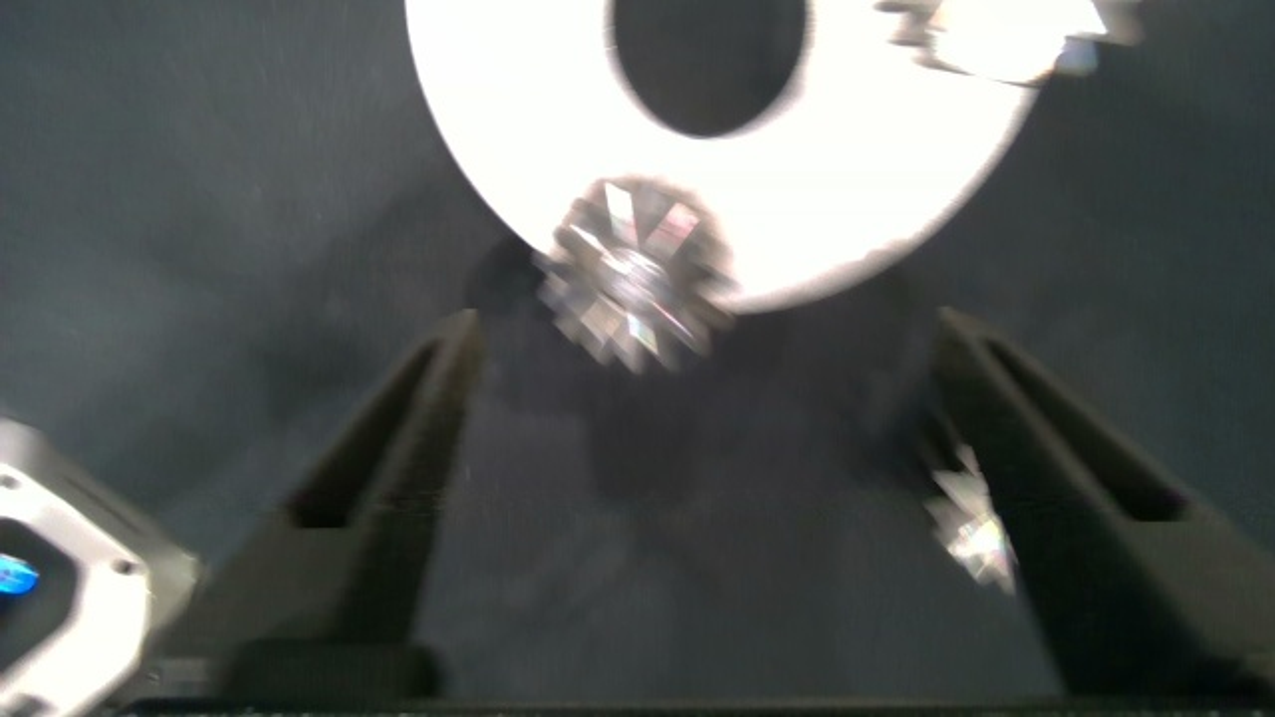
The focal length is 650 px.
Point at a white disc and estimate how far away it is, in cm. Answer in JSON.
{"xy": [829, 186], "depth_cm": 16.0}
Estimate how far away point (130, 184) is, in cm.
17.8
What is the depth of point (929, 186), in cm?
15.9
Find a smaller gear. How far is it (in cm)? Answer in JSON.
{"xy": [630, 275], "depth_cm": 17.0}
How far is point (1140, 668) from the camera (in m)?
0.072
